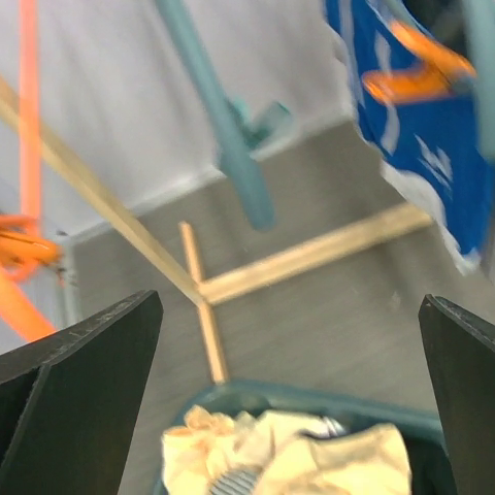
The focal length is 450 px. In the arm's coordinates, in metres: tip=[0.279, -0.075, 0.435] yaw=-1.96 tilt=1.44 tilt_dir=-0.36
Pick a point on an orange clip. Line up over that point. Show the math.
Orange clip: pixel (415, 85)
Where the gripper would land: (363, 451)
Gap right in the image ~ 0.060 m
Gap up in the image ~ 0.127 m
Image right, in the arm's axes = (cos(yaw), sin(yaw)) = (cos(-1.96), sin(-1.96)) = (-0.379, -0.925)
Image up, in the arm's axes = (-sin(yaw), cos(yaw)) = (0.925, -0.379)
Move = gap right * image right + gap up * image up = 0.060 * (-0.379, -0.925) + 0.127 * (0.925, -0.379) = (0.095, -0.104) m
Goal = tip + move = (0.279, -0.075) + (0.095, -0.104) = (0.374, -0.179) m
Distance to move = sqrt(0.095**2 + (-0.104)**2) = 0.141 m
Already lined up (within 0.02 m)? 0.141 >= 0.02, so no
